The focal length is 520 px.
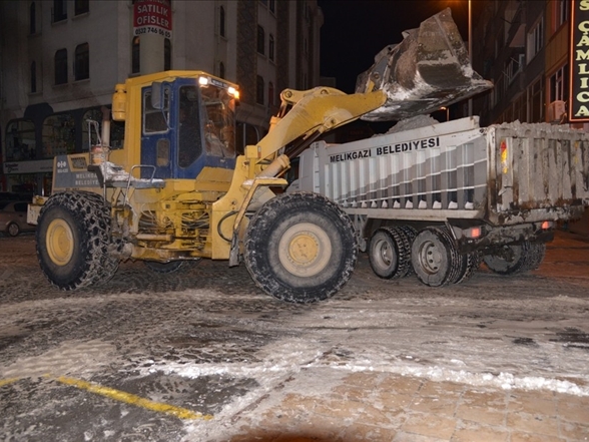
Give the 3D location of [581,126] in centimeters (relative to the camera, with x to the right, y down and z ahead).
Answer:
(962, -316, 1734)

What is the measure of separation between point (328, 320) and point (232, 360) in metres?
1.73

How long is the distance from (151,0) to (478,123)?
65.1ft

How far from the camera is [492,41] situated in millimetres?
40752

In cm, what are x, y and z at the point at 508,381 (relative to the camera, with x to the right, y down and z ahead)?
(178, 133, 430)

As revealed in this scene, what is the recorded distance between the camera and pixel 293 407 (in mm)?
3889

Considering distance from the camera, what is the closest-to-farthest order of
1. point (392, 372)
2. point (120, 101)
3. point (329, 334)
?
point (392, 372), point (329, 334), point (120, 101)

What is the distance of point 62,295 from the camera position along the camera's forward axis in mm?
7865

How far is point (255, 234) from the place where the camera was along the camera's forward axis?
22.7ft

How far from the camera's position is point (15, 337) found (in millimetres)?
5758

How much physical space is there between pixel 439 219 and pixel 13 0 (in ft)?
101

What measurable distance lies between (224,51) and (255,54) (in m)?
3.95

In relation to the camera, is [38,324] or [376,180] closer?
[38,324]

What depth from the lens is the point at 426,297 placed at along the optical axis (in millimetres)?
7707

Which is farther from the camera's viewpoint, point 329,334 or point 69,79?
point 69,79

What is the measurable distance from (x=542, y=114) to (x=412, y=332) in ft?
66.4

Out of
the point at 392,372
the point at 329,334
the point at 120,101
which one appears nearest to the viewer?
the point at 392,372

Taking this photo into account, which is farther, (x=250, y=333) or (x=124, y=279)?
(x=124, y=279)

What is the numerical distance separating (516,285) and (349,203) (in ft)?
10.8

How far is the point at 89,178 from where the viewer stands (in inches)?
339

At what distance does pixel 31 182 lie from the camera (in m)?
31.0

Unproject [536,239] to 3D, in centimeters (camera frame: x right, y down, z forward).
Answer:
(409, 30, 874)

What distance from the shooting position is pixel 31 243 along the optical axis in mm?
16079
